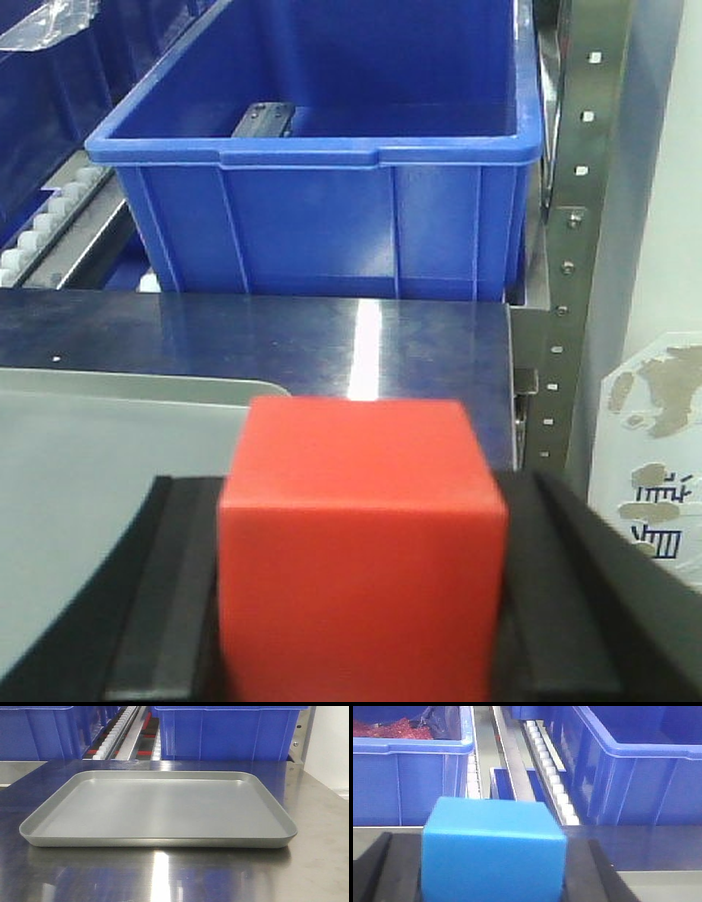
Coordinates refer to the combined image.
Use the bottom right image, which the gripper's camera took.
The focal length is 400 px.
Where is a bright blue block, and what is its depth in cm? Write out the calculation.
Pixel: (494, 881)
Opposite edges: (421, 878), (561, 885)
Size in pixels = sqrt((561 - 421)^2 + (885 - 878)^2) = 140 px
Actual size: about 3.3 cm
Depth = focal length * actual size / size in pixels = 400 * 3.3 / 140 = 9.4 cm
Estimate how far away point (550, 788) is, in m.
0.800
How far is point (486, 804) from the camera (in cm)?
10.5
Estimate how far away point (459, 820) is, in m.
0.095
